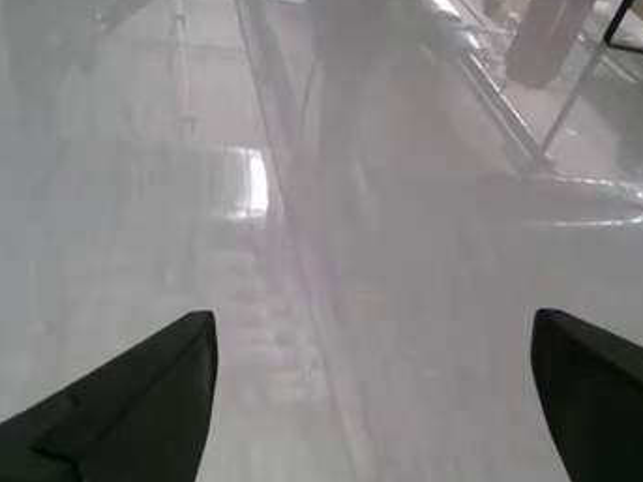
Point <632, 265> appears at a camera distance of 11.9 inches.
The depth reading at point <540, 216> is 12.4 inches.
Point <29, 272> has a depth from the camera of 8.7 inches.
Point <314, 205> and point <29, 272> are 4.8 inches apart.
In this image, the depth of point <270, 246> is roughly 10.1 inches.
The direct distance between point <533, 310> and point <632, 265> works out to 3.0 inches.
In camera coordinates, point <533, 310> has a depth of 10.3 inches.
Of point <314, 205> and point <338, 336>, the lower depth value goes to point <338, 336>.
